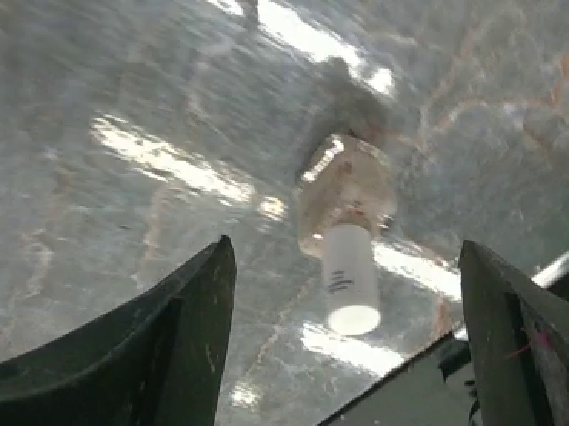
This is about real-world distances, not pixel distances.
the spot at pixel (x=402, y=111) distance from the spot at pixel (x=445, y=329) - 138 mm
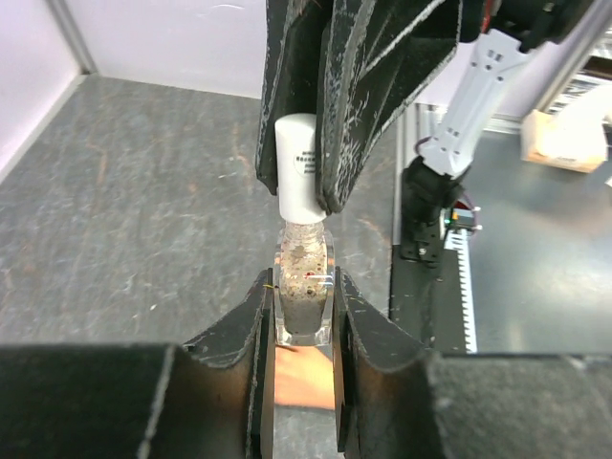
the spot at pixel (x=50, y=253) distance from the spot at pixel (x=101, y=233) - 81 mm
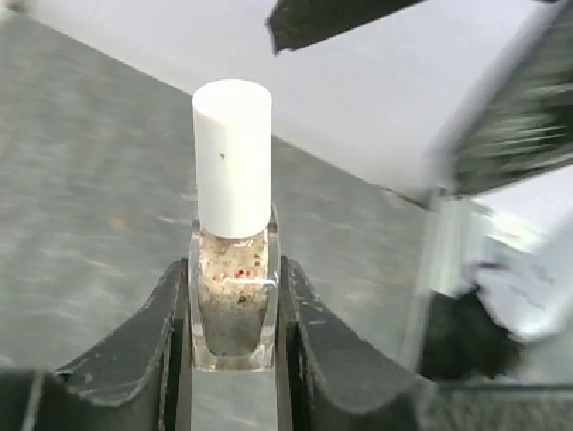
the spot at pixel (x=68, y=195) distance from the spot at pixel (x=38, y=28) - 330 mm
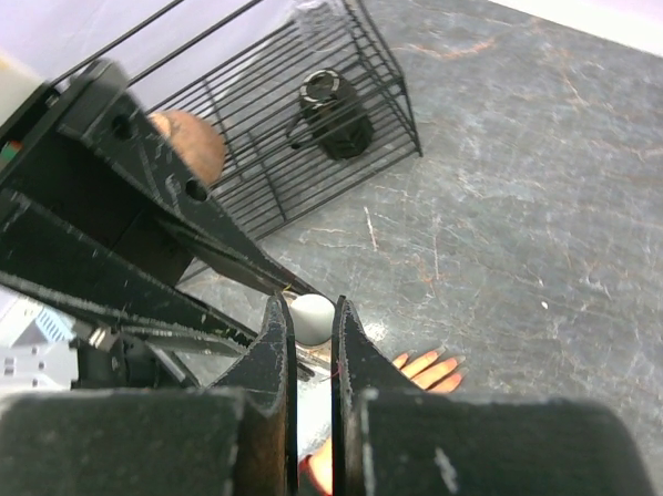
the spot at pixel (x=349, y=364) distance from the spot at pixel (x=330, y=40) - 541 mm
